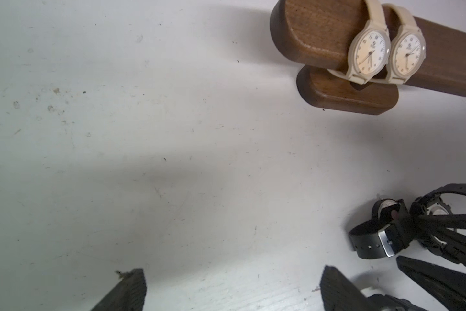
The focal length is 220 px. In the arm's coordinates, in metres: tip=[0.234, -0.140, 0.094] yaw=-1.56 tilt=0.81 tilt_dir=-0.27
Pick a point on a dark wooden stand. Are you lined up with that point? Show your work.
Dark wooden stand: pixel (452, 62)
Where the gripper would land if lowered vertically: (205, 256)
Gap right in the image ≈ 0.205 m
Gap up in the image ≈ 0.152 m
Image right, in the arm's axes = (cos(yaw), sin(yaw)) = (cos(-1.56), sin(-1.56)) = (0.011, -1.000)
Image up, in the arm's axes = (-sin(yaw), cos(yaw)) = (1.000, 0.011)
Move = gap right × image right + gap up × image up = 0.205 × (0.011, -1.000) + 0.152 × (1.000, 0.011) = (0.154, -0.203) m
New position = tip + move = (0.234, -0.140) + (0.154, -0.203) = (0.388, -0.343) m
Distance to move = √(0.154² + (-0.203)²) = 0.255 m
Lined up (within 0.02 m)? 0.255 ≥ 0.02, so no
